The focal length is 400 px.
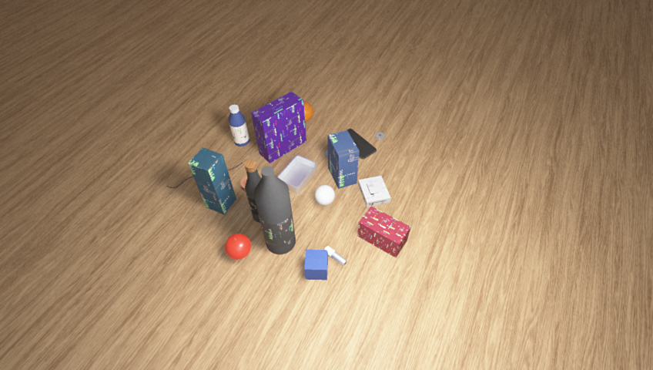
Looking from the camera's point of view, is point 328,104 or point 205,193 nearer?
point 205,193

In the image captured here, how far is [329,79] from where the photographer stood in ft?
5.462

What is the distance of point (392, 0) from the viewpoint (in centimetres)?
210.1

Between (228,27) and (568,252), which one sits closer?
(568,252)

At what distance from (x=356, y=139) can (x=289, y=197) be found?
1.675 feet

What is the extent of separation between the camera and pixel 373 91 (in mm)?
1608

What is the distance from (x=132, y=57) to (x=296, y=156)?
3.337 ft

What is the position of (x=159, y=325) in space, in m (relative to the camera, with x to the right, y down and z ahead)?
(-0.424, 0.357, 1.007)

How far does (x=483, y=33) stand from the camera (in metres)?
1.878

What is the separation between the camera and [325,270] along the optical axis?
1.037 metres

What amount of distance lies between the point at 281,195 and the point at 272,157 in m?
0.417

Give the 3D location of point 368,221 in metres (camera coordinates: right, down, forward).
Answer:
(0.118, 0.103, 1.112)

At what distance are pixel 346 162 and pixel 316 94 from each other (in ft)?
1.667

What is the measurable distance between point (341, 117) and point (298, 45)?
1.760 ft

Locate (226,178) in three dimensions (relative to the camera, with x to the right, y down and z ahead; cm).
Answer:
(-29.5, -1.9, 116.3)

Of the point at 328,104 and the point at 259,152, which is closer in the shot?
the point at 259,152

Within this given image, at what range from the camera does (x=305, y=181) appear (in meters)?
1.277

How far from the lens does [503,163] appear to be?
4.416ft

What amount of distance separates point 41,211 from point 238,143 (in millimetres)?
644

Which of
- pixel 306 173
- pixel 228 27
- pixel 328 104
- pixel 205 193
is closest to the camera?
pixel 205 193

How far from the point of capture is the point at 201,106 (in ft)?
5.116

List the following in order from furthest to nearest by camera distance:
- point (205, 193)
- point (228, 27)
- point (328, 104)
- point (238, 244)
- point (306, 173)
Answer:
point (228, 27) > point (328, 104) > point (306, 173) > point (205, 193) > point (238, 244)

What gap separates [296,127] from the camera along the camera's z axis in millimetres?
1344
